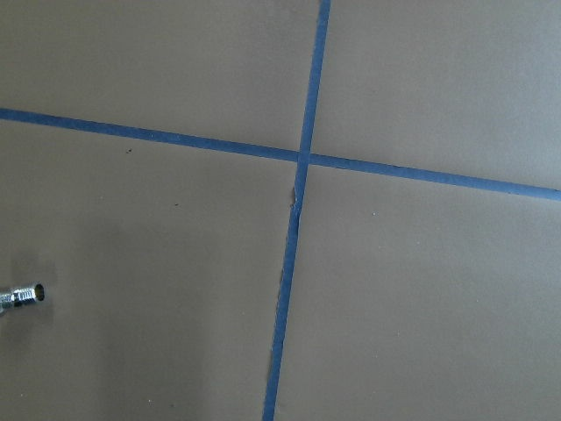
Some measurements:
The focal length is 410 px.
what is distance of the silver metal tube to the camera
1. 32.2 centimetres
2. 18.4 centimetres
1.
